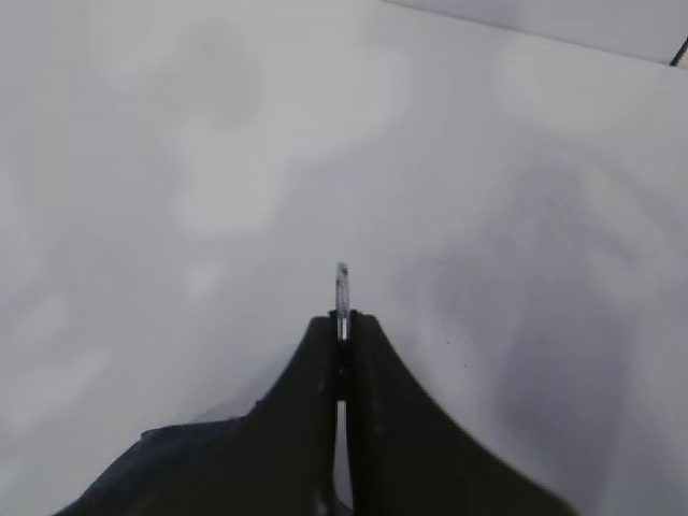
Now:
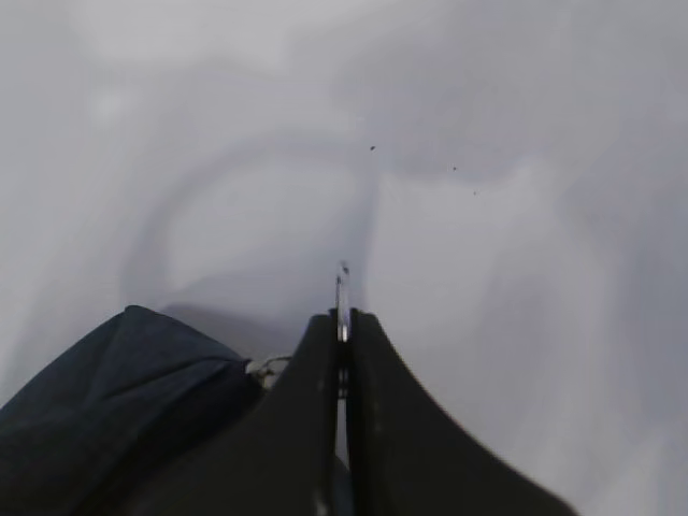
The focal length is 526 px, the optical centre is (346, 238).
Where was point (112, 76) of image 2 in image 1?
[147, 244]
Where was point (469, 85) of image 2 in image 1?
[451, 264]
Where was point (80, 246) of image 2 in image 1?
[98, 396]
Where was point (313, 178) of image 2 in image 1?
hidden
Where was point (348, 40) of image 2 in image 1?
[352, 224]
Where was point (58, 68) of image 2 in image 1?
[99, 234]
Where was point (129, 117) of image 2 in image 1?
[159, 279]
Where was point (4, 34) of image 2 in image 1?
[52, 204]
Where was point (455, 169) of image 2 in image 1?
[442, 333]
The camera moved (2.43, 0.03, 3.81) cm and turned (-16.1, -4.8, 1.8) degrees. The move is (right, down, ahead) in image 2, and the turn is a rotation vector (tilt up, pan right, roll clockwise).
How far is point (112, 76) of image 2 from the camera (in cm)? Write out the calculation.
Same point in image 1: (147, 244)
Lens distortion: small
With the camera's turn undone = (147, 244) rotated by (16.1, 4.8, -1.8) degrees = (188, 100)
Parallax in x = 188 - 112 = 76 px
Pixels from centre = 188 - 346 = -158 px
Depth = (focal length · move right - pixels from centre · move ahead) / parallax = (526 · 2.43 - (-158) · 3.81) / 76 = (1278.18 - (-601.98)) / 76 = 1880.16 / 76 = 24.7 cm
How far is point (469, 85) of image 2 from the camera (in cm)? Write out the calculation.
Same point in image 1: (451, 264)
Lens distortion: small
With the camera's turn undone = (451, 264) rotated by (16.1, 4.8, -1.8) degrees = (500, 109)
Parallax in x = 500 - 469 = 31 px
Pixels from centre = 500 - 346 = 154 px
Depth = (focal length · move right - pixels from centre · move ahead) / parallax = (526 · 2.43 - 154 · 3.81) / 31 = (1278.18 - 586.74) / 31 = 691.44 / 31 = 22.3 cm
